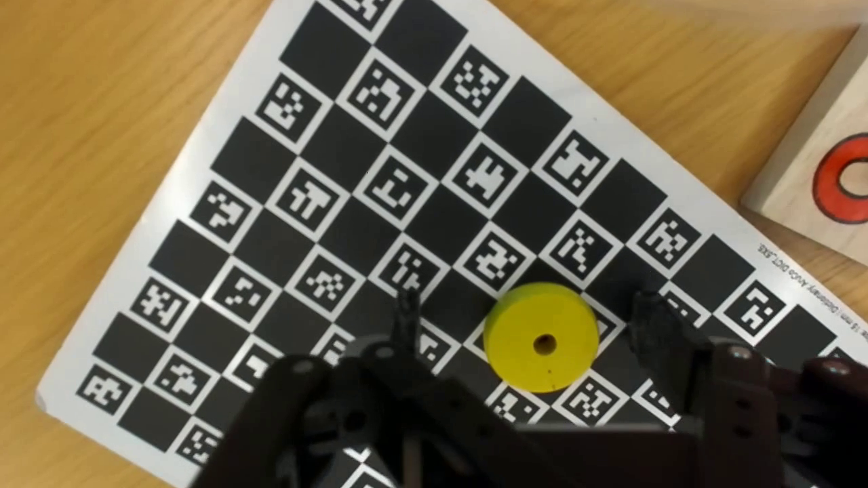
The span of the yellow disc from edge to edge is four centimetres.
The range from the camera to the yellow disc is sixteen centimetres.
